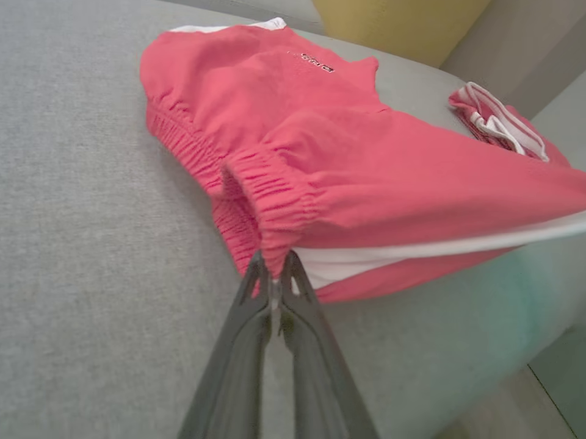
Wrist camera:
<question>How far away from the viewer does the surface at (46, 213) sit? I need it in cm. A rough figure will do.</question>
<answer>14</answer>
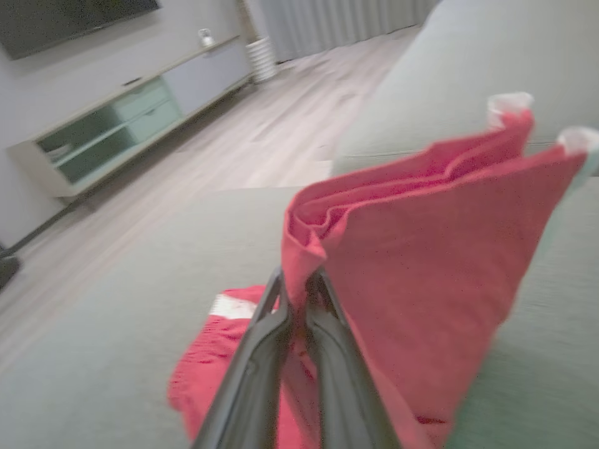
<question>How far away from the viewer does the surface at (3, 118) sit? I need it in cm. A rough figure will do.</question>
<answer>176</answer>
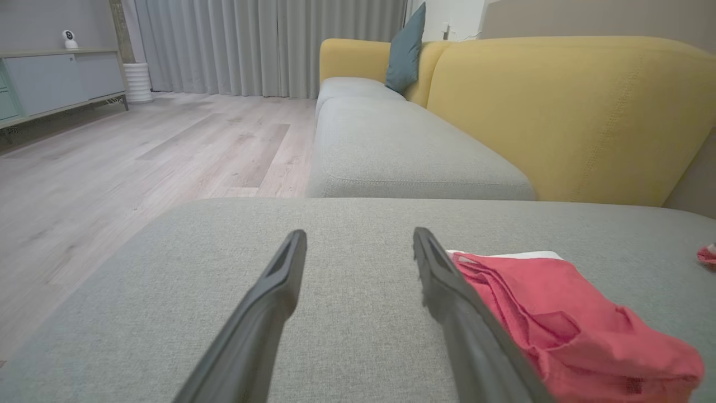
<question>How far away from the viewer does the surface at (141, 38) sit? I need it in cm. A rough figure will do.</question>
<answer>300</answer>
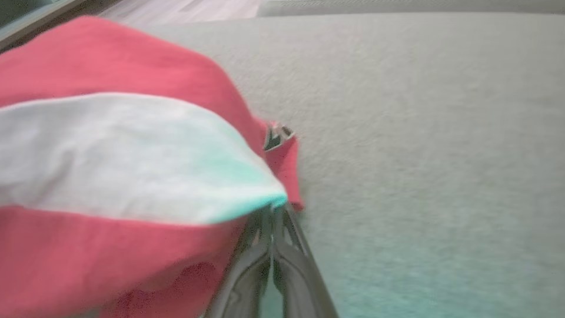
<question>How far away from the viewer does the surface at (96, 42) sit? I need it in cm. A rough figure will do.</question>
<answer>10</answer>
